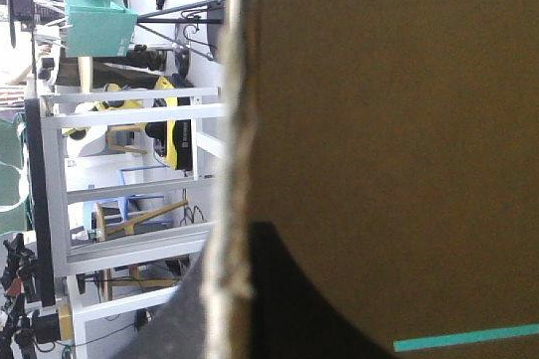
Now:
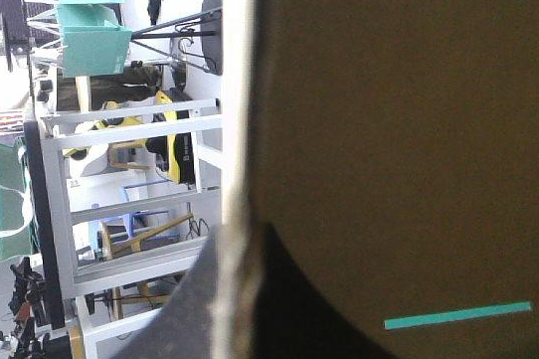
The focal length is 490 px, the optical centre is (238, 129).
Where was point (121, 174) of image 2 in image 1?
[119, 157]
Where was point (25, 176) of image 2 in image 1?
[23, 153]
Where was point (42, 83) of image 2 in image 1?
[44, 60]
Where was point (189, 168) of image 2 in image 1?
[187, 155]
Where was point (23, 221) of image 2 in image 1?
[19, 197]
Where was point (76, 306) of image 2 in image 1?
[66, 285]
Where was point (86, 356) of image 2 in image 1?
[74, 335]
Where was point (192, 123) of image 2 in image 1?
[192, 111]
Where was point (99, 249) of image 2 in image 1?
[93, 230]
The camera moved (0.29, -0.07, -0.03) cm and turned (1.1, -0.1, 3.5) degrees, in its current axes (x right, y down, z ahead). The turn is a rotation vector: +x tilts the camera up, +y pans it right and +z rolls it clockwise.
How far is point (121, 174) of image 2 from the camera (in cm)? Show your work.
Match in image 1: (119, 157)
Lens distortion: small
Corrected for the turn = (119, 157) rotated by (-1.1, 0.1, -3.5) degrees = (122, 174)
Parallax in x = 122 - 121 = 1 px, too small to triangulate
Estimated depth: about 519.7 cm
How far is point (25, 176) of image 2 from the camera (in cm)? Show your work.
Match in image 1: (23, 153)
Lens distortion: small
Corrected for the turn = (23, 153) rotated by (-1.1, 0.1, -3.5) degrees = (26, 175)
Parallax in x = 26 - 25 = 1 px, too small to triangulate
Estimated depth: about 194.9 cm
